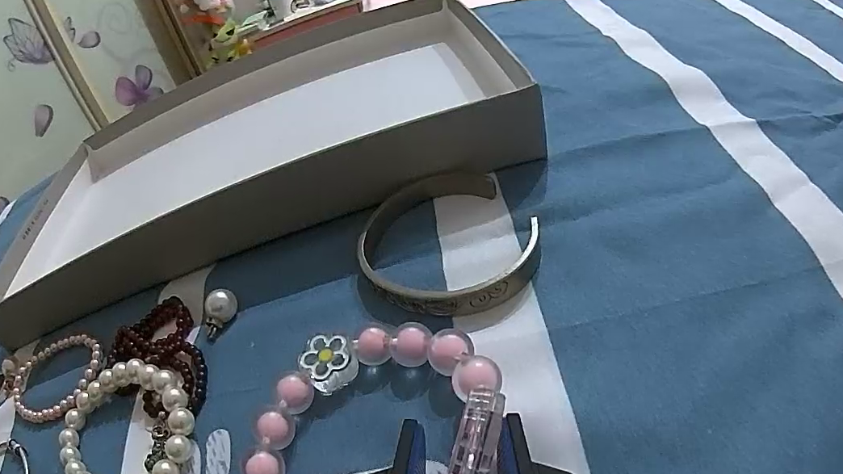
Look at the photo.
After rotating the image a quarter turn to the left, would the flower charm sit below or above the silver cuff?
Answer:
Below.
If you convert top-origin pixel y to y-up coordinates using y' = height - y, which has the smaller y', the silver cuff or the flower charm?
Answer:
The flower charm.
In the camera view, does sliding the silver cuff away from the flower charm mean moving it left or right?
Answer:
Right.
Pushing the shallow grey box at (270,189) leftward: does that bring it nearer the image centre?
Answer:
No.
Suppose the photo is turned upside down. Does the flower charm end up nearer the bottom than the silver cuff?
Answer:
No.
